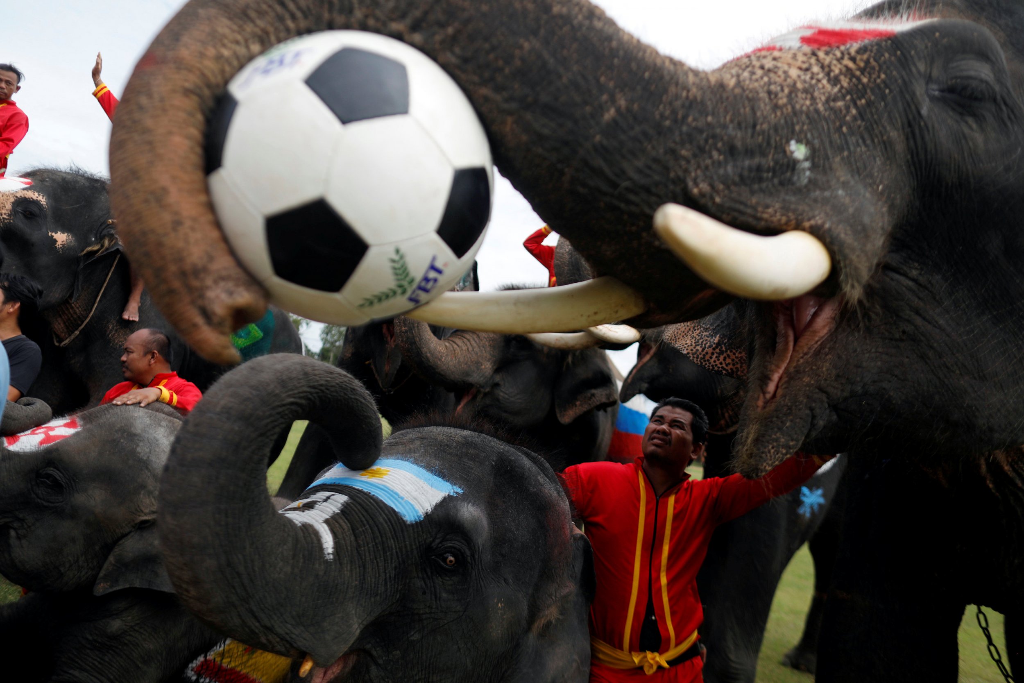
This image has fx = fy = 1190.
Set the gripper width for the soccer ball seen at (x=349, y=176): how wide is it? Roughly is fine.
about 22 centimetres
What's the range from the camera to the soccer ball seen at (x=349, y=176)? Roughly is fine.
about 87 centimetres
